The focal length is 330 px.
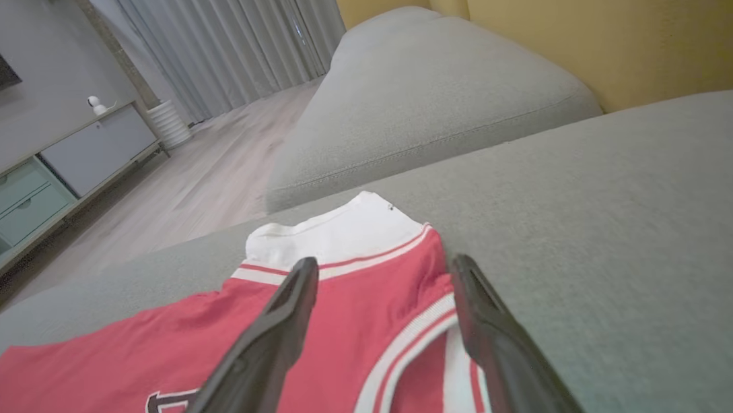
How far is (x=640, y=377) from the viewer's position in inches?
4.73

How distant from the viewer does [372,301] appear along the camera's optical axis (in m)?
0.192

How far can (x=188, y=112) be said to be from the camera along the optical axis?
376.6 centimetres

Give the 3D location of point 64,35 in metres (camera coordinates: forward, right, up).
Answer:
(2.543, -2.228, 1.265)

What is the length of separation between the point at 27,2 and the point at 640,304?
3583mm

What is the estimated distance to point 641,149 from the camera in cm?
24.5

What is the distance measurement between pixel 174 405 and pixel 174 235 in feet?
4.774

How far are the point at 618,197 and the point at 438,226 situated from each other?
0.386 feet

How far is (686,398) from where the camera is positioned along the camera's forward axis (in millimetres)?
109

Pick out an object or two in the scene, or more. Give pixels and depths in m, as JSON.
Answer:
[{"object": "low cabinet", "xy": [49, 166], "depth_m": 1.907}]

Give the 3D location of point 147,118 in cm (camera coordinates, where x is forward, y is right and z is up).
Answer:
(274.0, -173.5, 69.1)

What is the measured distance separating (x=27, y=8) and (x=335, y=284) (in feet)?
11.156

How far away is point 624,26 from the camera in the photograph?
16.66 inches

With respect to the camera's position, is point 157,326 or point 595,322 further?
point 157,326

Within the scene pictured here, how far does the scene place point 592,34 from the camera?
48.6 cm

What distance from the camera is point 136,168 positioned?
2.891m

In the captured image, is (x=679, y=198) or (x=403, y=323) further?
(x=679, y=198)

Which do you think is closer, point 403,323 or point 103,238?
point 403,323
